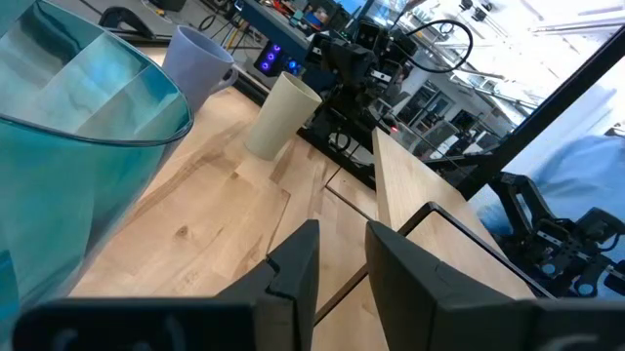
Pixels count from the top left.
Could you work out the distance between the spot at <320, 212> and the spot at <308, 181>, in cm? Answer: It's about 5.4 cm.
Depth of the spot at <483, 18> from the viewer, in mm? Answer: Around 3487 mm.
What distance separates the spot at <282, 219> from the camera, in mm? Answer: Around 338 mm.
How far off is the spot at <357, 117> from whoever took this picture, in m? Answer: It's about 0.690 m away.
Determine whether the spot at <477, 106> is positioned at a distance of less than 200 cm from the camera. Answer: no
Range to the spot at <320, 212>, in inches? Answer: The spot at <320, 212> sits about 15.6 in away.
